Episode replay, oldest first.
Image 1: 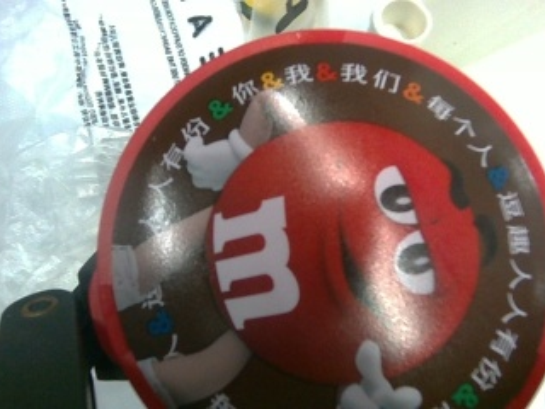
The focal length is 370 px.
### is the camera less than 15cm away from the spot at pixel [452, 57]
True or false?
false

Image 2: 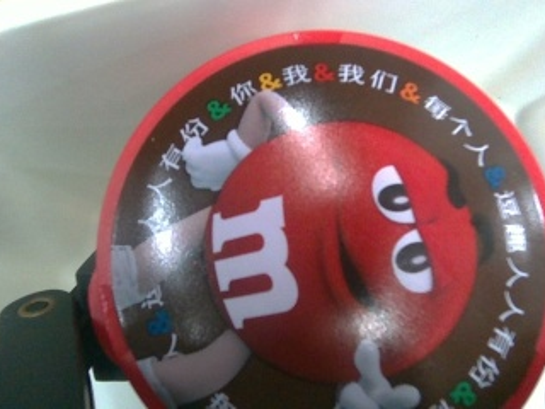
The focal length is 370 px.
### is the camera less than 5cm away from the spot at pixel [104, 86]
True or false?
false

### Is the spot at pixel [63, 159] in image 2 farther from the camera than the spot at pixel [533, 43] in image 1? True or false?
false

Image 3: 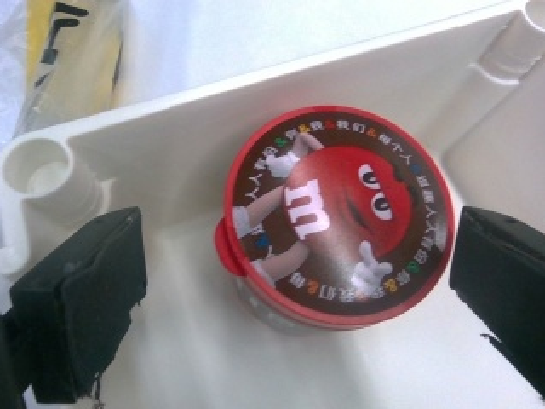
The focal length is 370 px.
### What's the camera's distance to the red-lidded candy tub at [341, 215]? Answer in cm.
9.8

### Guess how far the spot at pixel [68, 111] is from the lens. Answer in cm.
13.9

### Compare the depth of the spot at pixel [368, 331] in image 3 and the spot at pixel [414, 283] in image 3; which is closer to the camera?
spot at pixel [414, 283] in image 3

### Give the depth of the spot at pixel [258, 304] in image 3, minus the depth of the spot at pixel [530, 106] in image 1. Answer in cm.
-8.1

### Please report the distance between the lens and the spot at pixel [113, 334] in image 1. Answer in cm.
4.3

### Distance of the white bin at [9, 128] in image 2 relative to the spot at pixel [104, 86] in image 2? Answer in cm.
2.0

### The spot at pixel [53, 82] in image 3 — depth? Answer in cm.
13.3

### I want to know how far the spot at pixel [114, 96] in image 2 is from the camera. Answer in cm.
6.9

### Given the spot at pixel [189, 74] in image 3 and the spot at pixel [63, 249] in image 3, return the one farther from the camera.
spot at pixel [189, 74] in image 3

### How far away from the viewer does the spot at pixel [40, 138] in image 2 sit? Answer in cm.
7.3

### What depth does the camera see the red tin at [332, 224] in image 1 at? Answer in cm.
4.4

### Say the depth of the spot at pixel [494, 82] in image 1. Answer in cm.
20.5

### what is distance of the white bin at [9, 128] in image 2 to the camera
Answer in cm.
6.7

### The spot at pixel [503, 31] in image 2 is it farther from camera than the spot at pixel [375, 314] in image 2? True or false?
true

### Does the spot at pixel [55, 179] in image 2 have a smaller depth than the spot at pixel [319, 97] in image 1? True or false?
false

